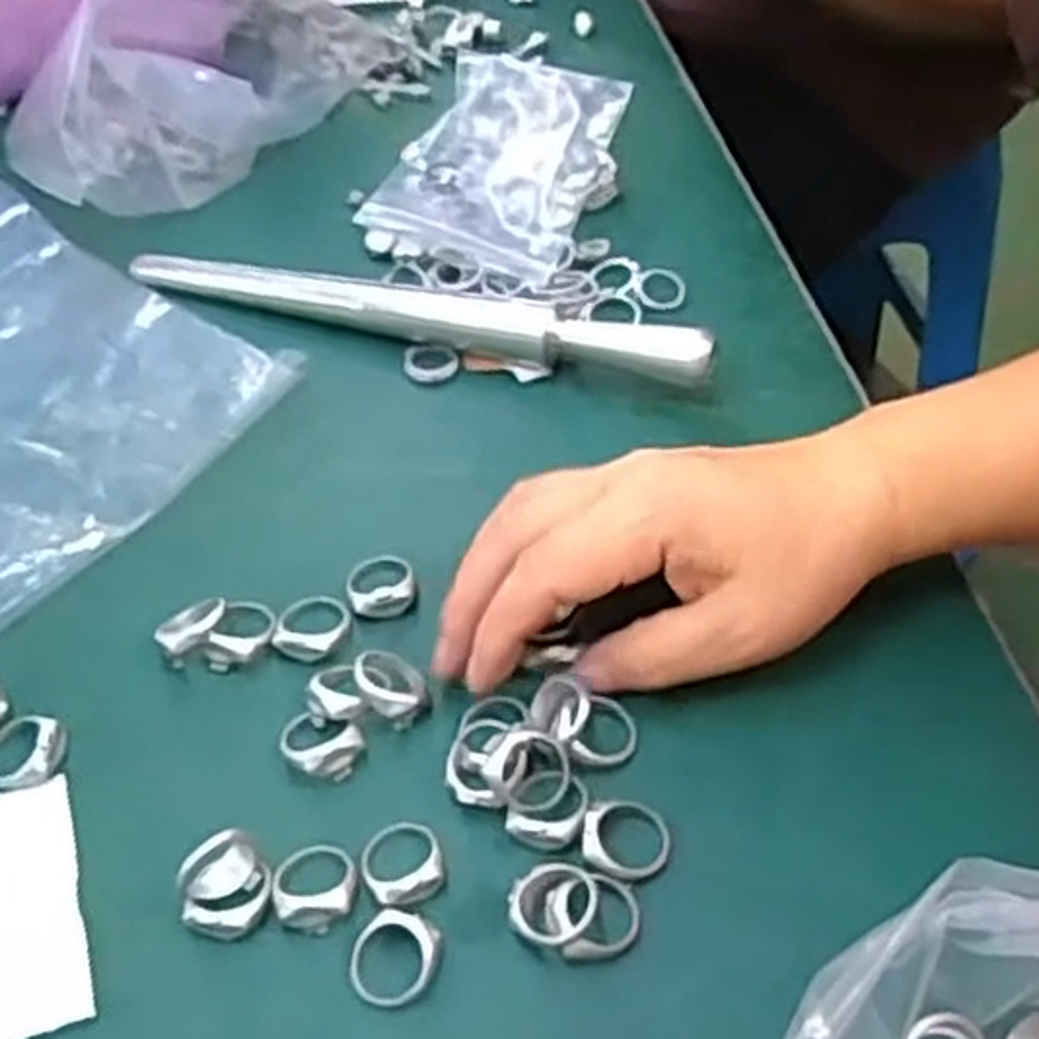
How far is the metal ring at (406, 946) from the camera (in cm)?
33.7
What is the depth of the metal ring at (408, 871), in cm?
35.4
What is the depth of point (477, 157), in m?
0.524
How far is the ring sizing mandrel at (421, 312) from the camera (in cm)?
47.8
